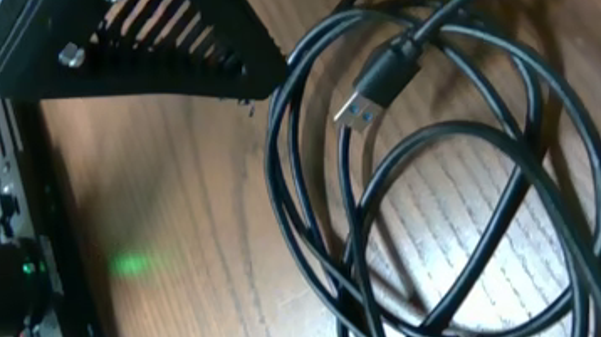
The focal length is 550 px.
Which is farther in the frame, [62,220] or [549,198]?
[62,220]

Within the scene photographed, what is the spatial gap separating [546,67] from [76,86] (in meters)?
0.131

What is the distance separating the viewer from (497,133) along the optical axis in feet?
0.562

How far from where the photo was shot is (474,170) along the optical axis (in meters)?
0.189

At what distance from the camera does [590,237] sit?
16.3 cm

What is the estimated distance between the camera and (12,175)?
1.277 feet

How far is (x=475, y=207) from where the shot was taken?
18.7 cm

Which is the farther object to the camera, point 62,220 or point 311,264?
point 62,220

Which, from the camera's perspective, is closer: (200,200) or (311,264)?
(311,264)

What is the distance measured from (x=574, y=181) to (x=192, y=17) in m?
0.123

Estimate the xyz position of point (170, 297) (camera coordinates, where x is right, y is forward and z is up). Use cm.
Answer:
(-7.3, 29.8, -7.2)

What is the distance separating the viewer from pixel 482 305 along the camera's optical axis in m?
0.182

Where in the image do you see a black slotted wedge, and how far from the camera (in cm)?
(136, 20), 14.5 cm

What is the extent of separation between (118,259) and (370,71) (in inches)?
8.99

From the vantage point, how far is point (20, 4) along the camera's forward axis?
121 millimetres

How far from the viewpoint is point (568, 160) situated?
0.169 metres

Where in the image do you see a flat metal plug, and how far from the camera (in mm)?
(378,84), 177 mm

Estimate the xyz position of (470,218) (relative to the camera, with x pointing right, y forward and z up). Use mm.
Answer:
(59, 188, -18)

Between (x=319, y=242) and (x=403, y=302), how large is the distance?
0.142 ft
